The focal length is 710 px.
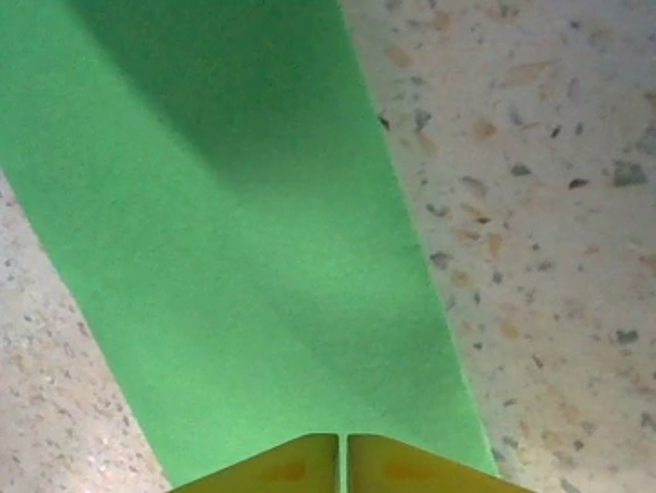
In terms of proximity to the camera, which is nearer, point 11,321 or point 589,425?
point 589,425

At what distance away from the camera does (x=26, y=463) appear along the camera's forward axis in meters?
0.23

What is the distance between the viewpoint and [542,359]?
0.291 feet

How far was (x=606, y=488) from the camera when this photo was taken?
93 mm

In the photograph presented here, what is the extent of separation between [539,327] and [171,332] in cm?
7.5

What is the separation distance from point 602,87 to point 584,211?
0.55 inches

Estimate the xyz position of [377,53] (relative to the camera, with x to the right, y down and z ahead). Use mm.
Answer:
(6, -22, 81)

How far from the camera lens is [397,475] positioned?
7.9cm

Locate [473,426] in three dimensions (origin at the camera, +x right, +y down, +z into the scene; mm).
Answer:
(21, 25, 101)

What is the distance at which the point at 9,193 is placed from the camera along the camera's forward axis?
0.498 ft

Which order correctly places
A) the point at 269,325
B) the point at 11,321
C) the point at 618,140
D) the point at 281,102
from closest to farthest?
the point at 618,140, the point at 281,102, the point at 269,325, the point at 11,321

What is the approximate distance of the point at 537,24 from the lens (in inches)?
2.72

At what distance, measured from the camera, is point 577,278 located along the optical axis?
3.16 inches

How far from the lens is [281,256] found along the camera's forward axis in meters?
0.11

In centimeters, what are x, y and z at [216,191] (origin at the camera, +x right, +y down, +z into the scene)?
(-1.7, -0.9, 10.9)

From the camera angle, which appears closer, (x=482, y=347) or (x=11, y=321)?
(x=482, y=347)

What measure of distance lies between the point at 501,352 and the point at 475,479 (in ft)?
0.07

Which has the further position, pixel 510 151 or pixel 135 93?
pixel 135 93

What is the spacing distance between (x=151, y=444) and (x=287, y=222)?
88mm

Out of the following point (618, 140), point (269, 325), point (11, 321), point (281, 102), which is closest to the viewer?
point (618, 140)

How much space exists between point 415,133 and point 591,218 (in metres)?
0.02

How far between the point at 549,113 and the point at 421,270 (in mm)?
29

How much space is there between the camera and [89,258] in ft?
0.47
